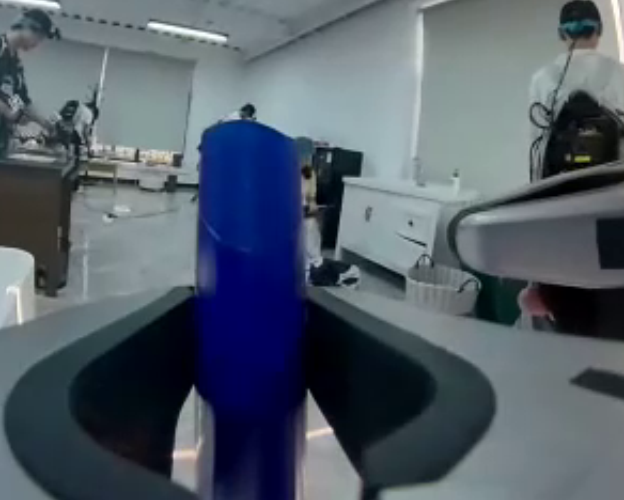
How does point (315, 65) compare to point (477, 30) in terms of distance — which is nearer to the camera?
point (477, 30)

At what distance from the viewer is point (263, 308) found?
8.0 centimetres

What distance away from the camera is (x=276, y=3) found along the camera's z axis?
332.8 centimetres

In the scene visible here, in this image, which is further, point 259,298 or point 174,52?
point 174,52

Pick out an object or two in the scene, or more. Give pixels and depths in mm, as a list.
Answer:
- bottle (251, 377): 83 mm

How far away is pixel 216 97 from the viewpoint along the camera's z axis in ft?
15.337

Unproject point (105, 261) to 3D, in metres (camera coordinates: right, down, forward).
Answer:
(-1.521, 0.175, 2.192)

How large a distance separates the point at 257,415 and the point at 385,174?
11.232ft

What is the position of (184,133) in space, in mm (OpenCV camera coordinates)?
(-1990, -1761, 4556)

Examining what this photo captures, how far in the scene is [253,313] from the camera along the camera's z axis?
0.262ft

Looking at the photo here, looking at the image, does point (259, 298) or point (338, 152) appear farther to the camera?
point (338, 152)

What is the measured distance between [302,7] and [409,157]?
249.9cm

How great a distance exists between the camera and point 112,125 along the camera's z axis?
4.073 metres

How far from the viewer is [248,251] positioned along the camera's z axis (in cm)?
7.7

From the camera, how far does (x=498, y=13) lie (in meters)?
2.100

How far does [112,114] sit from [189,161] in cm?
146.1

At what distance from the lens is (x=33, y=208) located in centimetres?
134.2

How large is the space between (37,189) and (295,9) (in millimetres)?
3910
